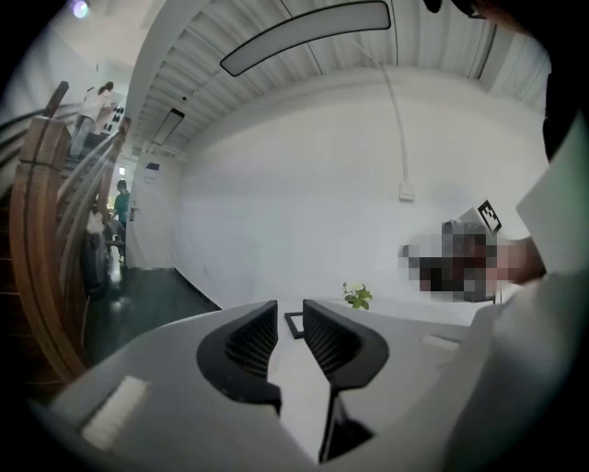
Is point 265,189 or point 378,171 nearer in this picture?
point 378,171

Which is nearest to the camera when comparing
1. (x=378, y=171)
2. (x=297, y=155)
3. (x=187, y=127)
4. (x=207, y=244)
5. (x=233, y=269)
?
(x=378, y=171)

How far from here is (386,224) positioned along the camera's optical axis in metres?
0.692

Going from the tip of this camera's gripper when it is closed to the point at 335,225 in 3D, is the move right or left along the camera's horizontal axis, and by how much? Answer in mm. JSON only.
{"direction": "right", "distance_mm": 255}

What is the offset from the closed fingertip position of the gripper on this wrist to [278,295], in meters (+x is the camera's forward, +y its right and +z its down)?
(0.886, -0.117, 0.409)

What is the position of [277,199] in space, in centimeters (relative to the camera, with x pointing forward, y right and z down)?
(105.0, -11.8, -26.9)

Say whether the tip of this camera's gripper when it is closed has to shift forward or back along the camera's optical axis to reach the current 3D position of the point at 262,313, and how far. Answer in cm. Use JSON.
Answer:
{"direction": "back", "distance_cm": 2.1}

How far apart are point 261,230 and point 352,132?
100.5cm

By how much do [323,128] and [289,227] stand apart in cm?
80.4

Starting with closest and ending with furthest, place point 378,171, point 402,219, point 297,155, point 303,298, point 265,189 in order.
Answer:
point 402,219, point 378,171, point 303,298, point 297,155, point 265,189

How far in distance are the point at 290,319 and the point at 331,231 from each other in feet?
1.902

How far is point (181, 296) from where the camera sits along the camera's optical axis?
4.884ft

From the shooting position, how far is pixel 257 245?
3.677 ft

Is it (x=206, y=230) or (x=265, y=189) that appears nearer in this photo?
(x=265, y=189)

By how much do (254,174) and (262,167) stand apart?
0.350 feet

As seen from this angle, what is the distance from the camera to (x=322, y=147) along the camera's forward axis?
0.896m

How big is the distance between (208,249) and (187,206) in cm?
101.7

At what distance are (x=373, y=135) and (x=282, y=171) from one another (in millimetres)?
711

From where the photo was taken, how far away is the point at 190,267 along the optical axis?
175.1 centimetres

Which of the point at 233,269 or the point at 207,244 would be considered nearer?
the point at 233,269

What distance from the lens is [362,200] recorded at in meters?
0.764

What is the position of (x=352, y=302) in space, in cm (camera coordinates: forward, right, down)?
(43.4, 21.0, 23.9)

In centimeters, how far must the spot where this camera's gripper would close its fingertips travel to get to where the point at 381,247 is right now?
76.7

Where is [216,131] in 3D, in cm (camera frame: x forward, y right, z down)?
(168.8, -116.8, -158.4)

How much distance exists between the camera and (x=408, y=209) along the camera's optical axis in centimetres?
63.8

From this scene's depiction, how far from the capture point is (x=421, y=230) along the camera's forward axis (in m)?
0.596

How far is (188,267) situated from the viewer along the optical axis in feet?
5.862
